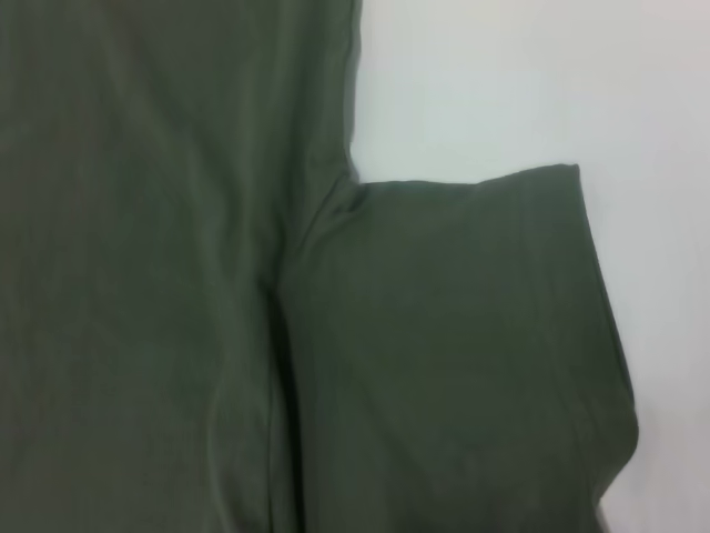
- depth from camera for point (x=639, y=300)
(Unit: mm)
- about 228 mm
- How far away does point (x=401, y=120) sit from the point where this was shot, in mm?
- about 280 mm
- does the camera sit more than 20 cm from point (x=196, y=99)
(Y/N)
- Y
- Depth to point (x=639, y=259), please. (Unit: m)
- about 0.232 m
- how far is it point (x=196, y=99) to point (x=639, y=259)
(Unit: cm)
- about 20.4 cm
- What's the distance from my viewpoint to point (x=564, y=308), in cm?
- about 23.5 cm
